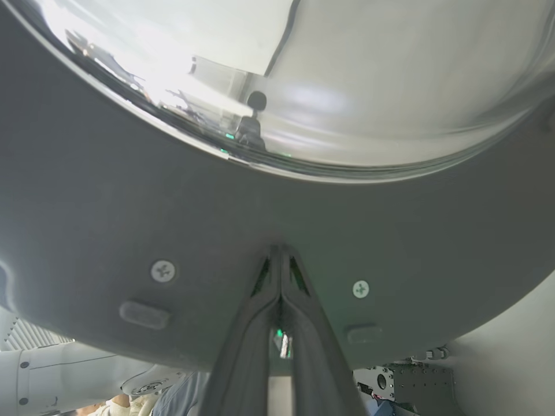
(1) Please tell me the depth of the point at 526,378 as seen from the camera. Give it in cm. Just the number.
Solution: 41.6
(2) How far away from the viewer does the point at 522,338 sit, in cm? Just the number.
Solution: 43.3
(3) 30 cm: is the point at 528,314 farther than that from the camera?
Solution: yes
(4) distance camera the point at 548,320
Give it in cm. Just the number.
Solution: 40.4
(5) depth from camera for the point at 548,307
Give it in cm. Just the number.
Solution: 40.8
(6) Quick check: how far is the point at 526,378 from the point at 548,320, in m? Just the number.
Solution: 0.093
